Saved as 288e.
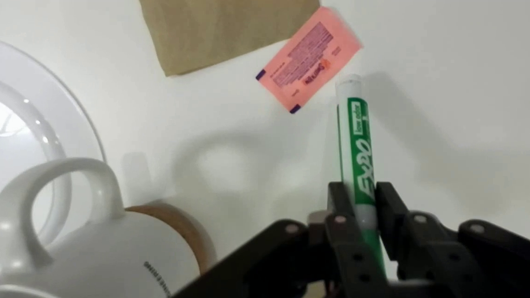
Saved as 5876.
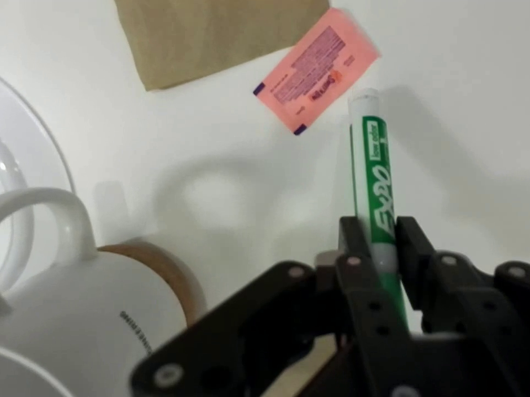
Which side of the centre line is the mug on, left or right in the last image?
left
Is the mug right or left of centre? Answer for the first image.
left
